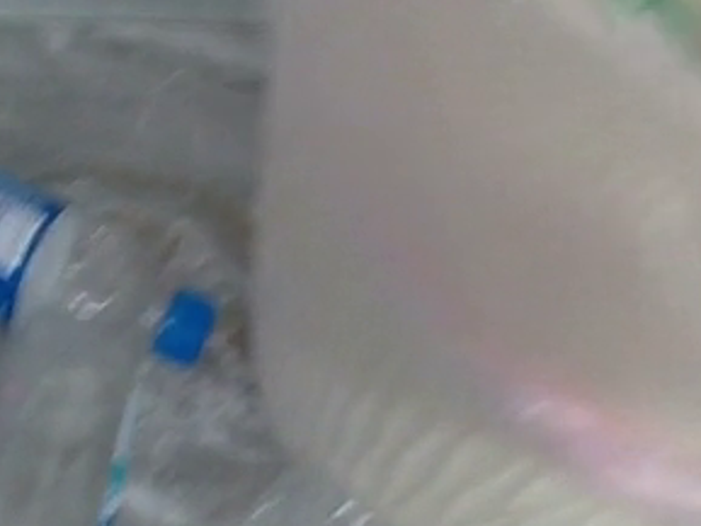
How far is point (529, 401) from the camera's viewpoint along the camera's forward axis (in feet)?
0.64

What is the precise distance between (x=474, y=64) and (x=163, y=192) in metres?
0.33

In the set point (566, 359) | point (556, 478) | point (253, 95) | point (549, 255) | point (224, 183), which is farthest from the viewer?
point (253, 95)

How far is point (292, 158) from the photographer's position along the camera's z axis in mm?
231

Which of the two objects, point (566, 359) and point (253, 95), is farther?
point (253, 95)

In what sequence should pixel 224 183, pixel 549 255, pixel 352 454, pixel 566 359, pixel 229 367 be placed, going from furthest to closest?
pixel 224 183
pixel 229 367
pixel 352 454
pixel 566 359
pixel 549 255

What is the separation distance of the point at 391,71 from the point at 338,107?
0.090ft

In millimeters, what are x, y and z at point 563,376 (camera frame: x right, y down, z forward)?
(41, 22, 181)

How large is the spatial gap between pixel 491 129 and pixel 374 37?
0.087 feet

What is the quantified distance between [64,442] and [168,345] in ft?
0.21

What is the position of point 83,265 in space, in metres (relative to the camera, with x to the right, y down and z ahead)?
(-0.103, 0.001, 0.369)

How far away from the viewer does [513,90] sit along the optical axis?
134 mm

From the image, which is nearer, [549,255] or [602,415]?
[549,255]

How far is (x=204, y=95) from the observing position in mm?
482

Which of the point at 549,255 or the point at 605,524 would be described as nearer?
the point at 549,255

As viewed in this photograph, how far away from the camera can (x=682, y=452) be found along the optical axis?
0.611 ft

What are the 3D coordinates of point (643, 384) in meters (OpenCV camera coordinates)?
(0.051, 0.021, 0.166)

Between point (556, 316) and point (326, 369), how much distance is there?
0.13 m

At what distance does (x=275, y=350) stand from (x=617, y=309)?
20.3 cm

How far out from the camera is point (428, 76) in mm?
147

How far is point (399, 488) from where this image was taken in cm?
30.5

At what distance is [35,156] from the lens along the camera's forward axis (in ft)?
1.46

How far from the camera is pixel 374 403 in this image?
0.27 metres
